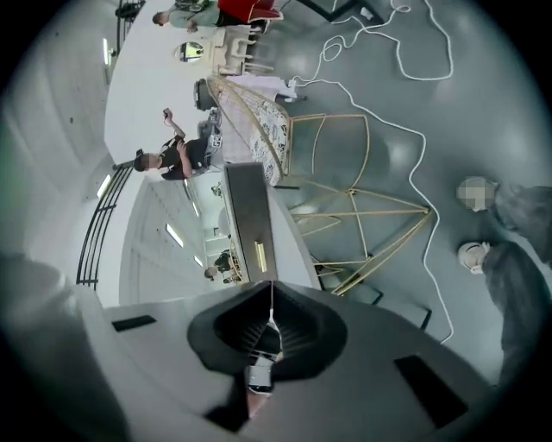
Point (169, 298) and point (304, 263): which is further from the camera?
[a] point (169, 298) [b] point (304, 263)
a
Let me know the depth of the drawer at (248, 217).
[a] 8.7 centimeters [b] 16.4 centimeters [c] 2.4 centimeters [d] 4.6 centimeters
b
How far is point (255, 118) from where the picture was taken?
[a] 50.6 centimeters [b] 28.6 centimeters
b
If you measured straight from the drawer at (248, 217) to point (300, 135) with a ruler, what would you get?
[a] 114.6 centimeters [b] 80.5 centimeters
a
